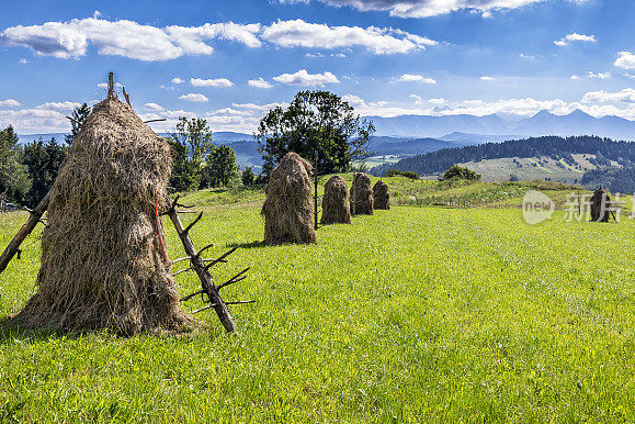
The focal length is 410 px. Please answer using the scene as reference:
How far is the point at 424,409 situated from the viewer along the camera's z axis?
592 cm

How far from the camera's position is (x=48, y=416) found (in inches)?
209

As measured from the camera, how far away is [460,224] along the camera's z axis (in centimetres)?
3399

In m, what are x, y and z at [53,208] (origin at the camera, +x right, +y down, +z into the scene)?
(-5.49, -0.08, 8.60)

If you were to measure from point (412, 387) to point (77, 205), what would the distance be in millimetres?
7179

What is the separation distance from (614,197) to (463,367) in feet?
231

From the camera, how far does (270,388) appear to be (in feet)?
20.7

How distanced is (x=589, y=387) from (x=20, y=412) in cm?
860

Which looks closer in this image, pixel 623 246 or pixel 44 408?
pixel 44 408

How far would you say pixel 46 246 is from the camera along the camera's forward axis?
841 cm

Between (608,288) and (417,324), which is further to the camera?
(608,288)

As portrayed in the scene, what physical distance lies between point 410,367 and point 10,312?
863 centimetres

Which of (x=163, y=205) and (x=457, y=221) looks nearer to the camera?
(x=163, y=205)

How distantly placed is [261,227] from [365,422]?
921 inches

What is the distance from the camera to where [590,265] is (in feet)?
59.9

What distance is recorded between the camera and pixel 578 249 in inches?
905

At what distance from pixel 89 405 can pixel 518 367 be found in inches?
279

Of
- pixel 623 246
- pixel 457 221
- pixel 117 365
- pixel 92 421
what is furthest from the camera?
pixel 457 221

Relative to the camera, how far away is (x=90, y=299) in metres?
8.21

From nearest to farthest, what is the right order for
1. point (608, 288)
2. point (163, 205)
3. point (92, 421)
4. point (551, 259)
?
point (92, 421) → point (163, 205) → point (608, 288) → point (551, 259)

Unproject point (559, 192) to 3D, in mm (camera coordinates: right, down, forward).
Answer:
(43598, -3426, 72071)

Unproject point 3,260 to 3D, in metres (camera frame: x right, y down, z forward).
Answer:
(-6.65, 1.04, 8.81)

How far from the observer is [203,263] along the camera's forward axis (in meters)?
8.65
